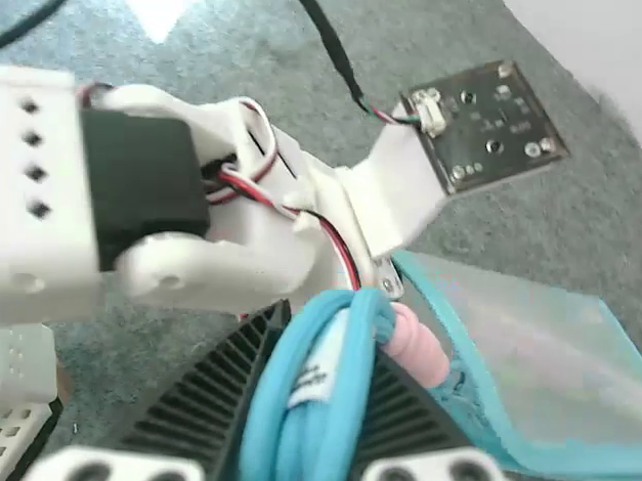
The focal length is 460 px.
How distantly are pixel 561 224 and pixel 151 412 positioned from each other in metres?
0.379

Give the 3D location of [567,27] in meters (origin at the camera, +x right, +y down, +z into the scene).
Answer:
(0.233, -0.202, 0.442)

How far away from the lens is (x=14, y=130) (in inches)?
4.15

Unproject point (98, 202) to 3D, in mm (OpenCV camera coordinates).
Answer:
(-53, -9, 112)

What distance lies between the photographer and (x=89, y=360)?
0.942ft

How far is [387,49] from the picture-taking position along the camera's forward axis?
44.5cm

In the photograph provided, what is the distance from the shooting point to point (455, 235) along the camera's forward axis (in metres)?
0.368

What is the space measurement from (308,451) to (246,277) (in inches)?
2.47

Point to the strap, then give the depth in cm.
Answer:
(321, 375), 9.4 cm

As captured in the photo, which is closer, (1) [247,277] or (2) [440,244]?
(1) [247,277]

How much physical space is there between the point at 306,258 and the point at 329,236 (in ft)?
0.049

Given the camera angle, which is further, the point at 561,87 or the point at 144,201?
the point at 561,87

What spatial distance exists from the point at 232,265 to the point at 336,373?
5.2 centimetres

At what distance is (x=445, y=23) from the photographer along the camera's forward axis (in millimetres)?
467

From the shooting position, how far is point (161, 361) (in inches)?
11.58

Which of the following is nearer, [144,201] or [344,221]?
[144,201]

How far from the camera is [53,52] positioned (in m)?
0.375

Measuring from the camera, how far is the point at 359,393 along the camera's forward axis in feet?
0.287
